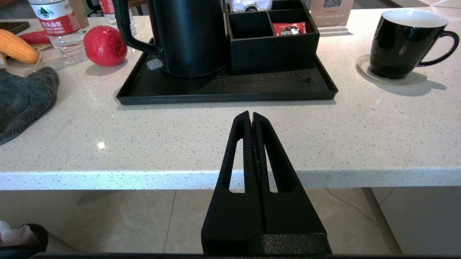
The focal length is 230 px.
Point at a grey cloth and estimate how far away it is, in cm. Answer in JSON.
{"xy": [22, 97], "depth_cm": 37.5}
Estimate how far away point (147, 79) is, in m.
0.441
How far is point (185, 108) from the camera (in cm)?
38.0
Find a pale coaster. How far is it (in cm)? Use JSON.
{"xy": [364, 66], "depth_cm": 45.2}
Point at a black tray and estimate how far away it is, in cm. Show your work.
Position in the image: (231, 89)
Endpoints: (126, 79), (327, 74)
Size in pixels = sqrt((327 - 126)**2 + (79 - 74)**2) = 201 px
Real size ~ 36.0 cm
Distance from the camera = focal length * real size / size in pixels = 230 * 36.0 / 201 = 41.2 cm
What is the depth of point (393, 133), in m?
0.322
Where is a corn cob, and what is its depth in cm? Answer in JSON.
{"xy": [16, 46], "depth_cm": 48.7}
